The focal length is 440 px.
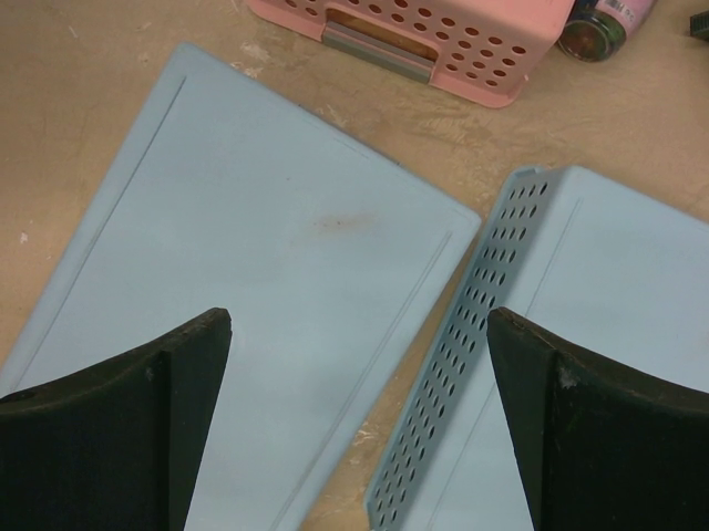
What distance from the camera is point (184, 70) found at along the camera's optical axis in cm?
22.7

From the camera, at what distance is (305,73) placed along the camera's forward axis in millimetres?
309

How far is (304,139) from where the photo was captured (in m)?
0.230

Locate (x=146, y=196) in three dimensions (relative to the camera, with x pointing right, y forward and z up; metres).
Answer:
(-0.115, 0.231, 0.040)

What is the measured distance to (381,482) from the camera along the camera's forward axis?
31.4cm

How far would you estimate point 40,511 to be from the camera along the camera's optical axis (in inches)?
2.61

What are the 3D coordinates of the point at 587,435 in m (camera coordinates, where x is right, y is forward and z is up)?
(0.044, 0.084, -0.032)

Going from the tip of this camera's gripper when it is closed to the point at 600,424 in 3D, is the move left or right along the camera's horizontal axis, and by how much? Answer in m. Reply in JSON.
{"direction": "right", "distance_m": 0.045}

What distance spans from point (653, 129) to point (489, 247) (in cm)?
15.5

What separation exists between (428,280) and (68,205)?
26.6 centimetres

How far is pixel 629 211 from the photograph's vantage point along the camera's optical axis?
239mm

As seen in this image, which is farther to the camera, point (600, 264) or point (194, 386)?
point (600, 264)

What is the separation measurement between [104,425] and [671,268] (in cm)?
27.5

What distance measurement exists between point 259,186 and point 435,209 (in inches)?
3.74

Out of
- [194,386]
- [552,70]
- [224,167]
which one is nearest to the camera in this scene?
[194,386]

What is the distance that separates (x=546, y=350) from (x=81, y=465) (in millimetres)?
97

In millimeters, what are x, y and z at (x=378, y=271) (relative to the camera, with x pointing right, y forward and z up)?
(9, 236, 0)

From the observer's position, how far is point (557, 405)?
3.83 inches

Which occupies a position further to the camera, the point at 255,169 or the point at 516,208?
the point at 516,208

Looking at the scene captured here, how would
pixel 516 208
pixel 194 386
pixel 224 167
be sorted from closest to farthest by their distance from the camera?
pixel 194 386
pixel 224 167
pixel 516 208

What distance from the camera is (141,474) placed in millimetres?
91

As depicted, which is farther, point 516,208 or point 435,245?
point 516,208

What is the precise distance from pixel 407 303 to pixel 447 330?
8.8 centimetres

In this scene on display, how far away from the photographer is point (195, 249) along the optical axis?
233 mm

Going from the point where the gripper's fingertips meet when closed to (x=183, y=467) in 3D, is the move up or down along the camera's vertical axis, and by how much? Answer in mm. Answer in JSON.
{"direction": "down", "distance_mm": 35}

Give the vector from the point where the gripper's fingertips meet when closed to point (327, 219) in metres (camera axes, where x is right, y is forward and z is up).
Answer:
(-0.017, 0.084, 0.044)

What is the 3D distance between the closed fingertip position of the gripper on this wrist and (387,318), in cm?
9.0
